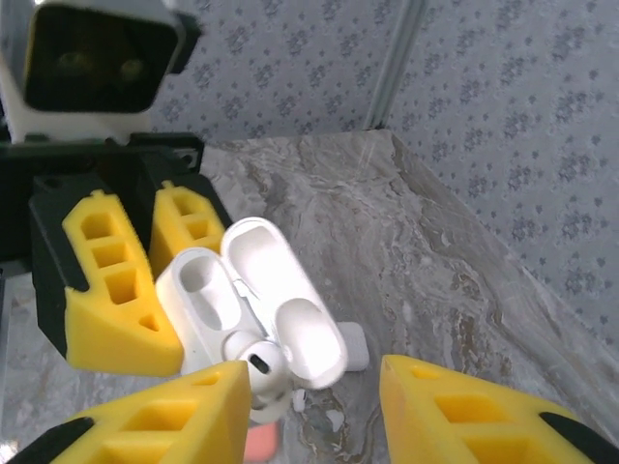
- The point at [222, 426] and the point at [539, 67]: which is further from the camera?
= point at [539, 67]
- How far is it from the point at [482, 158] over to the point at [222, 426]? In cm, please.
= 71.8
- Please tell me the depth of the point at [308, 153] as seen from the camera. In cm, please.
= 73.4
